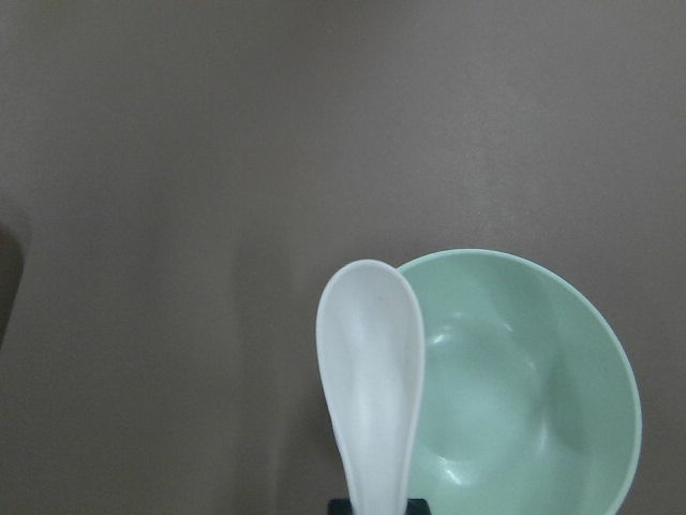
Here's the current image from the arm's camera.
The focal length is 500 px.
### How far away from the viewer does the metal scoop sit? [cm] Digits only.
Not in frame.

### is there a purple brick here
No.

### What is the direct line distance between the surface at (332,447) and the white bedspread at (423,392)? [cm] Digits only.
White bedspread not found.

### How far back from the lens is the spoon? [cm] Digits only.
17.2

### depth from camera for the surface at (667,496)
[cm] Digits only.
25.3

